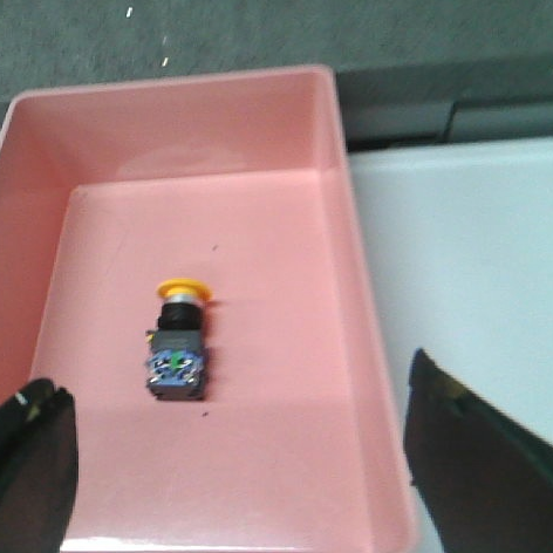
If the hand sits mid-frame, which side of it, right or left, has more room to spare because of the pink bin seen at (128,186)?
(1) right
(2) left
(1)
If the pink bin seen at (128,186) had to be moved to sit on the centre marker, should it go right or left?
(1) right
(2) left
(1)
